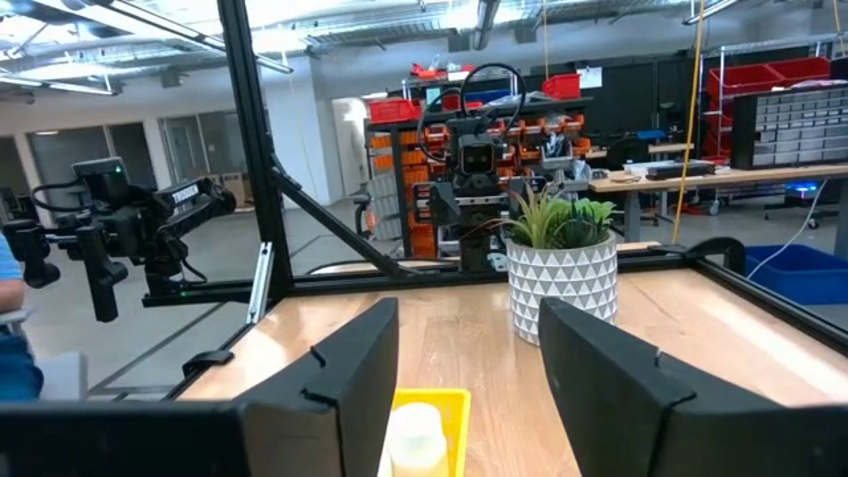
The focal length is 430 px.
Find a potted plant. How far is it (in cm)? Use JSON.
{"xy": [561, 240], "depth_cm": 49.2}
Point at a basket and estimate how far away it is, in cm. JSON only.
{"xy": [452, 399], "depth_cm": 38.7}
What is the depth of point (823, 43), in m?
3.774
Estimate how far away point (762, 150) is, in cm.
208.0
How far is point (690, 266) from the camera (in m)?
0.710
